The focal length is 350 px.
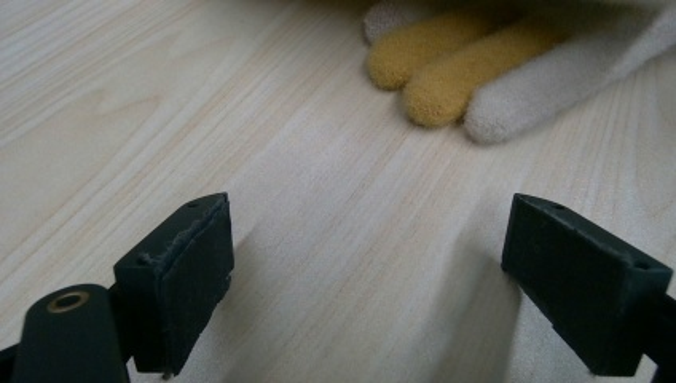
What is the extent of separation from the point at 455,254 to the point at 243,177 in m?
0.072

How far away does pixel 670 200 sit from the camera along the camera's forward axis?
112mm

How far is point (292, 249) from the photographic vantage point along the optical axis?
105 mm

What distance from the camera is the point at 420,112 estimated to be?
0.121 meters

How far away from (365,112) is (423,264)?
0.196 feet

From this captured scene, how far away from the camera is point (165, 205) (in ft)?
0.367

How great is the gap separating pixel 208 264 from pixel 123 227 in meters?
0.053

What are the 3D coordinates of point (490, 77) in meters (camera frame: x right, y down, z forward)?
(0.054, -0.040, 0.122)

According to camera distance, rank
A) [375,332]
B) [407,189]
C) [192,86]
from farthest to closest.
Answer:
[192,86], [407,189], [375,332]

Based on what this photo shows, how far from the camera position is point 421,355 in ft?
0.300

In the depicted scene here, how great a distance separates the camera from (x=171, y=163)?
0.119 metres

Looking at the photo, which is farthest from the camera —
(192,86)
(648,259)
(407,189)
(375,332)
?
(192,86)

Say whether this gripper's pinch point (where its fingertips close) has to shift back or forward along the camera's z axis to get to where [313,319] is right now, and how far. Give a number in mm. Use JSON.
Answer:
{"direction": "back", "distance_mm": 18}

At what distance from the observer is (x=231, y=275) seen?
0.101 metres

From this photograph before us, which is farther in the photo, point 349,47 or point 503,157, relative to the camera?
point 349,47

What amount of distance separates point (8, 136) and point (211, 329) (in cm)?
10.6

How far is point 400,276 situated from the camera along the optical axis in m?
0.101

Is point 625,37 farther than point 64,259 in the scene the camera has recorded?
Yes

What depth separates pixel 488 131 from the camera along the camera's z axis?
11.8 cm

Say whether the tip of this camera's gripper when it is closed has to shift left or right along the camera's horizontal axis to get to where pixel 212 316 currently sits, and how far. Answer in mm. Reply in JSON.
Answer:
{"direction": "left", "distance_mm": 44}

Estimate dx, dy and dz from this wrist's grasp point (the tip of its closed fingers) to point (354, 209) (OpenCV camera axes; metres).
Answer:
(-0.004, -0.002, -0.002)

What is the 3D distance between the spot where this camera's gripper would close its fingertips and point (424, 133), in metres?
0.038

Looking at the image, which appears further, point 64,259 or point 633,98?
point 633,98

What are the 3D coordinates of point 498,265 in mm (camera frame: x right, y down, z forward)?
(48, 22, 103)

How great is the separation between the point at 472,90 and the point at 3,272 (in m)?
0.158

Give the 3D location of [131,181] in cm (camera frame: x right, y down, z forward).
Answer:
(-7.0, -0.4, 11.6)

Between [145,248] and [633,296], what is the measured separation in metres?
0.084
